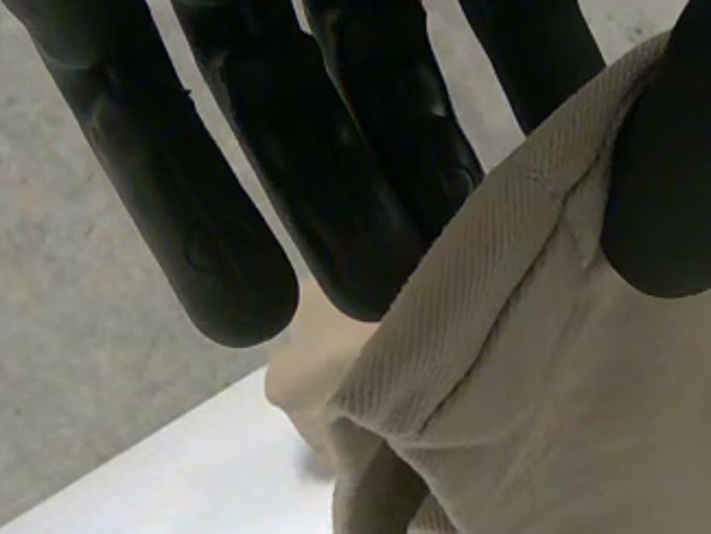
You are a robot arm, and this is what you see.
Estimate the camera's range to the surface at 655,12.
72.1 cm
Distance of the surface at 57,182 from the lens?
63.7 cm
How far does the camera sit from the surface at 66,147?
63.6 cm
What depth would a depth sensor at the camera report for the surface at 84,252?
64.7 cm
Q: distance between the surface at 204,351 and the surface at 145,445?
8.2 cm
